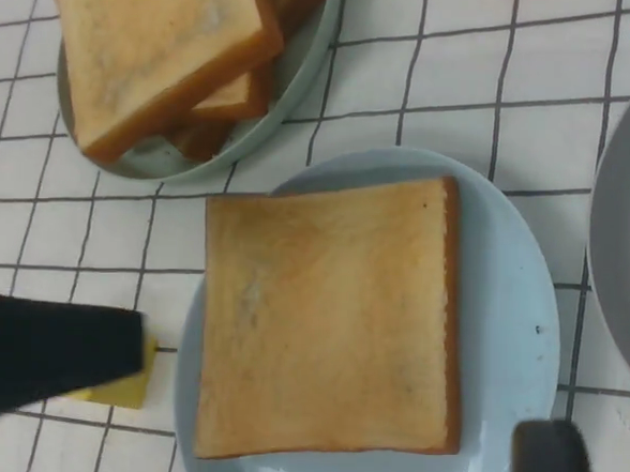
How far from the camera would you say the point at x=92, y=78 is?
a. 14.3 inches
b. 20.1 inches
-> b.
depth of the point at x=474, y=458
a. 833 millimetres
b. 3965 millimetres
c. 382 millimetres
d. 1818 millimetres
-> c.
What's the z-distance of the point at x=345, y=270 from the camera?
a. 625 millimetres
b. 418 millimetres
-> b.
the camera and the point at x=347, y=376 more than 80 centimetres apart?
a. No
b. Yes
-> a.
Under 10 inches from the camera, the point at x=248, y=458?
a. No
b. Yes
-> a.
